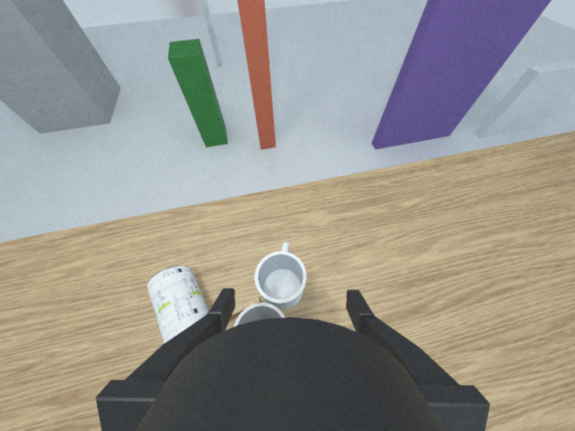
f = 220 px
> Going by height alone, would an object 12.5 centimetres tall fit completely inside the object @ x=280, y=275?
no
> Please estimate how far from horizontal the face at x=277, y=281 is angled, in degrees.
0°
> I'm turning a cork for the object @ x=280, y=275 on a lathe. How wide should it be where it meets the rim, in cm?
6.4 centimetres
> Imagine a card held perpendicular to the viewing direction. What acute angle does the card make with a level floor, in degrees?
31°
